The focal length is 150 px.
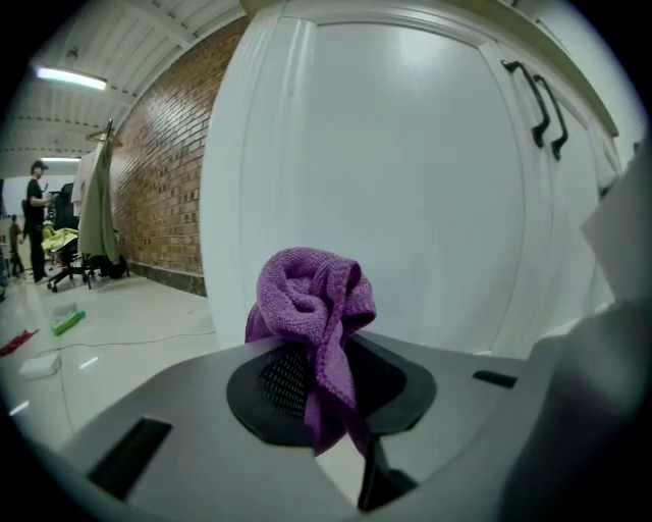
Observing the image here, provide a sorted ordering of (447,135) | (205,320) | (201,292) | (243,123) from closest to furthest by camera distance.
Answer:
(447,135) < (243,123) < (205,320) < (201,292)

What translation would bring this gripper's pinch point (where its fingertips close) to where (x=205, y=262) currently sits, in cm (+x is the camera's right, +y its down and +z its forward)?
(-12.5, -4.9, 1.6)

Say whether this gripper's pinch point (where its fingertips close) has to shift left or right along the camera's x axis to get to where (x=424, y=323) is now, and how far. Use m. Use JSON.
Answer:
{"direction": "right", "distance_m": 0.068}

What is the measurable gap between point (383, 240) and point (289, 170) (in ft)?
0.266

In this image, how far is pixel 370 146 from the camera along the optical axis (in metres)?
0.087

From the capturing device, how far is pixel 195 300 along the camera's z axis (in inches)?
27.30

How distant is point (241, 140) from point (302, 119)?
53 millimetres

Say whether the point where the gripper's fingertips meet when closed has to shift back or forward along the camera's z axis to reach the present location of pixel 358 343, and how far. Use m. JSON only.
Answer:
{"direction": "back", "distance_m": 0.026}

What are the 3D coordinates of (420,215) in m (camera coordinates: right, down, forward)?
(0.061, -0.028, 0.090)

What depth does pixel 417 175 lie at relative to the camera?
0.086m

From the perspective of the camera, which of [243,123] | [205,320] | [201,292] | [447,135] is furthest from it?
[201,292]

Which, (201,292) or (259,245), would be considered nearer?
(259,245)

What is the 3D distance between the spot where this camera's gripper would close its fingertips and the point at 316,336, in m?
0.035

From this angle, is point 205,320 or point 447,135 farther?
point 205,320

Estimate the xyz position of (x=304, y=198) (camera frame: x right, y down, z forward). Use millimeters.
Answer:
(-16, -41, 101)

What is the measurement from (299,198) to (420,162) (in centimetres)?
8.6

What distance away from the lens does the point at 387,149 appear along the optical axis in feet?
0.282

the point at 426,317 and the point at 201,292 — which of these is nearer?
the point at 426,317

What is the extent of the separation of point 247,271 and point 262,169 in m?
0.082

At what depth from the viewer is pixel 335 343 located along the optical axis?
80 millimetres

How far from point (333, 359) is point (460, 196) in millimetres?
135

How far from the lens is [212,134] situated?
102mm

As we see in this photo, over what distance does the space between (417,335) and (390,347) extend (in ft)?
0.163

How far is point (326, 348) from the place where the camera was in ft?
0.256

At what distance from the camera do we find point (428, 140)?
0.259ft

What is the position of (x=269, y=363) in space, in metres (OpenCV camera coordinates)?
(-0.028, 0.052, 0.064)

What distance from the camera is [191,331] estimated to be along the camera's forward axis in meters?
0.464
